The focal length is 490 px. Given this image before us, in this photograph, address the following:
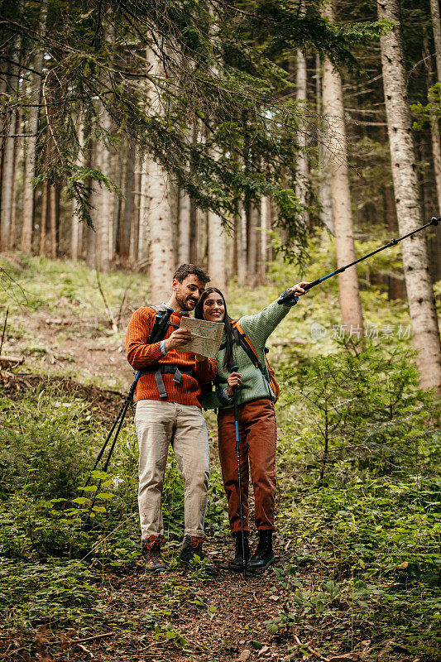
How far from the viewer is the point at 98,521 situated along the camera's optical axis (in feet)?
14.4

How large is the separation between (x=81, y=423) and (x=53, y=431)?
1227 mm

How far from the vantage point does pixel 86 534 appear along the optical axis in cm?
409

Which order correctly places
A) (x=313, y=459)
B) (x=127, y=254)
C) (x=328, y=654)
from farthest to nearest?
(x=127, y=254) → (x=313, y=459) → (x=328, y=654)

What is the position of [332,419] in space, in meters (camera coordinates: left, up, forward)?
(-1.36, -1.08, 5.94)

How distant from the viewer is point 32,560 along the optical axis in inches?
142

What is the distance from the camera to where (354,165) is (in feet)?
16.4

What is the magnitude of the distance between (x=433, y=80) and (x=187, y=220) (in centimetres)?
881

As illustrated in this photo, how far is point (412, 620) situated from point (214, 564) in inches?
75.0

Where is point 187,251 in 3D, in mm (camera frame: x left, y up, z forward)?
(1202, 2869, 17734)

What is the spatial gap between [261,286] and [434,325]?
12.9m

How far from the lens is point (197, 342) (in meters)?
4.02

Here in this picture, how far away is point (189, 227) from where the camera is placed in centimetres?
1784

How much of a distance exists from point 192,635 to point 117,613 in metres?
0.51

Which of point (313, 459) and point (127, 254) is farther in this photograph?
point (127, 254)

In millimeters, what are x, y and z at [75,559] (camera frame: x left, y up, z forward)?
(1116, -1764, 3766)

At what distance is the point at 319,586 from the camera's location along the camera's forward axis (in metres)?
3.61

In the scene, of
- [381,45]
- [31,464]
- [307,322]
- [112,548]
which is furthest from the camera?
[307,322]

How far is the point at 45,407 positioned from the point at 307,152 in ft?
15.0

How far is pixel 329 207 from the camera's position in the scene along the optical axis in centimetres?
1805

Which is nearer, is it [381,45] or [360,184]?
[381,45]

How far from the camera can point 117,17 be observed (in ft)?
16.0

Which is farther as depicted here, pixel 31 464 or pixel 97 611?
pixel 31 464
